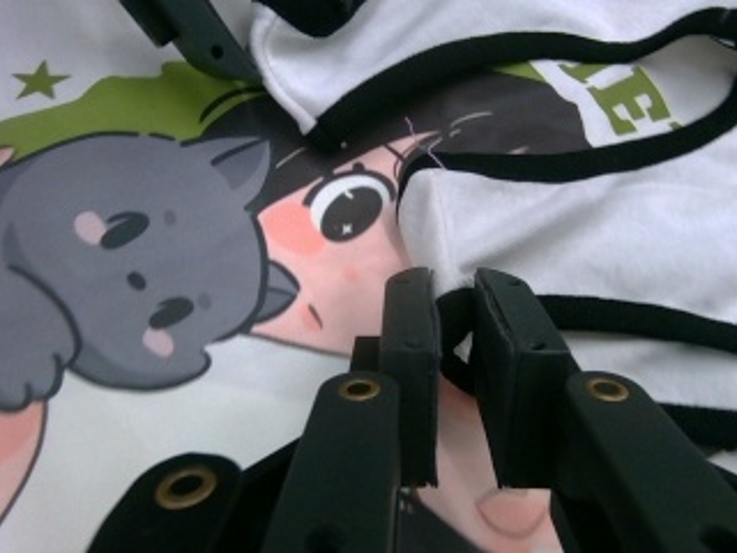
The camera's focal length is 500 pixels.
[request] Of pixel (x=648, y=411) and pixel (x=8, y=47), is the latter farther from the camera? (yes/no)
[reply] Yes
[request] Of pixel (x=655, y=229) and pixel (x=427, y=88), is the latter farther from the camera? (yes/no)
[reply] Yes
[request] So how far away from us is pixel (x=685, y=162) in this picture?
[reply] About 14.2 cm
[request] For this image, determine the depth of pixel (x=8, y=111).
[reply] About 13.8 cm
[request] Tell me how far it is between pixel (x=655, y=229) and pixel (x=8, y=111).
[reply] About 17.2 cm
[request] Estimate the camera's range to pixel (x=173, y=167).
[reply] About 13.4 cm
